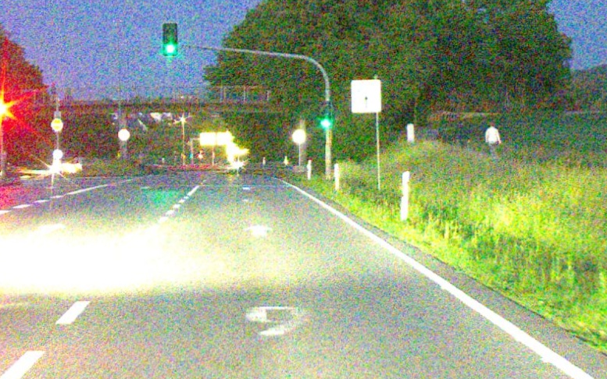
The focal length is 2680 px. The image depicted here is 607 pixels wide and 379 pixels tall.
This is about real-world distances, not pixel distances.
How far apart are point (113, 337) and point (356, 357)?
2599 mm

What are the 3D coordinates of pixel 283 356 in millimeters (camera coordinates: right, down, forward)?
(-141, 1188, 19113)

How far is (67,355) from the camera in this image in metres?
19.2

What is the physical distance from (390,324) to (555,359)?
3.53 meters

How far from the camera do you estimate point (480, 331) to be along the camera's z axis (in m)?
21.4

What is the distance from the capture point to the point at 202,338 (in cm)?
2094

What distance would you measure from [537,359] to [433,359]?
77 cm

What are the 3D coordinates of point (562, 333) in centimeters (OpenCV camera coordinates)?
(211, 116, 2178)

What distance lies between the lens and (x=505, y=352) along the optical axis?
19612mm

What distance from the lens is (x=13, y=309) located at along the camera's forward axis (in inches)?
948

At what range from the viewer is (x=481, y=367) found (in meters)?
18.3

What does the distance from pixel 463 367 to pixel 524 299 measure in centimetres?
800

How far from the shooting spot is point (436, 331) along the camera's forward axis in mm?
21642

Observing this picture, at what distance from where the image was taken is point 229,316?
23318 millimetres

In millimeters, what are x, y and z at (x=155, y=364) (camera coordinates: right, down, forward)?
(-1023, 1204, 18504)

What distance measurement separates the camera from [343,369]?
18082 millimetres
